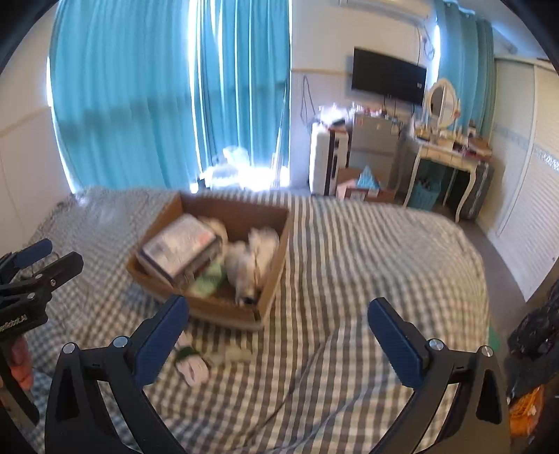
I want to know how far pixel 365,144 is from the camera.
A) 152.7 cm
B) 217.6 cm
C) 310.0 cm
A) 152.7 cm

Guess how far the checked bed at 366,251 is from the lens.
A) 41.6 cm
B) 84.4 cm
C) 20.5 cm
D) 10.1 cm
A) 41.6 cm

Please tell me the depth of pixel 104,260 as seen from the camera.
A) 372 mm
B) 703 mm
A) 372 mm

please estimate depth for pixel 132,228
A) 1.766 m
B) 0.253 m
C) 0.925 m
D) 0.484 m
D) 0.484 m

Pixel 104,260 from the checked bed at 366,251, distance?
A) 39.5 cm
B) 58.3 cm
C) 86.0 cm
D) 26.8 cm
B) 58.3 cm

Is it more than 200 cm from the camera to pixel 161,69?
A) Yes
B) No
B) No

